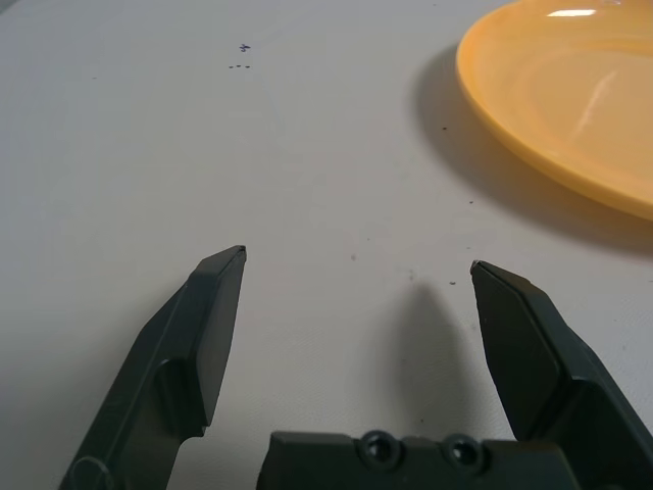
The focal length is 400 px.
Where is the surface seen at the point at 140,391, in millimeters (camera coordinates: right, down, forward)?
(-33, 26, 71)

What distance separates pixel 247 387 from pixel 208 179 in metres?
0.10

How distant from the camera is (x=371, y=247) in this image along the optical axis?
0.17 meters

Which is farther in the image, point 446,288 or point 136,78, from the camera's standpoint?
point 136,78

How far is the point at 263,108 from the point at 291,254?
0.10 metres

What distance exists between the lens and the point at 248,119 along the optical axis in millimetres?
221

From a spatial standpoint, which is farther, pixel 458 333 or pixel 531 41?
pixel 531 41

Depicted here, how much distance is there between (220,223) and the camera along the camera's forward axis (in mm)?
182

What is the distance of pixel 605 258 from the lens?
16.5cm

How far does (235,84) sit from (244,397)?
182 mm

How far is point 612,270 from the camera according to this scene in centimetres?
16.2

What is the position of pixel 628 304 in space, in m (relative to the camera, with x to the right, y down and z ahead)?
(0.116, 0.022, 0.154)

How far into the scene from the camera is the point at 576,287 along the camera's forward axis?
15.8 cm

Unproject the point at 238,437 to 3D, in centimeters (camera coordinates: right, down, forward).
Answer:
(-2.9, 6.2, 13.1)

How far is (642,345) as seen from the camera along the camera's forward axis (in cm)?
14.5

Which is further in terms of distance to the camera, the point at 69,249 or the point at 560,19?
the point at 560,19

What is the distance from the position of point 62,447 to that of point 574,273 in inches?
7.74

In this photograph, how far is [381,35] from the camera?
0.831 ft

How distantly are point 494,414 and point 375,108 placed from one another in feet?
0.53

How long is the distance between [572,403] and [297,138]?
6.75 inches

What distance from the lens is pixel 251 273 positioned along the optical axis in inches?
6.57
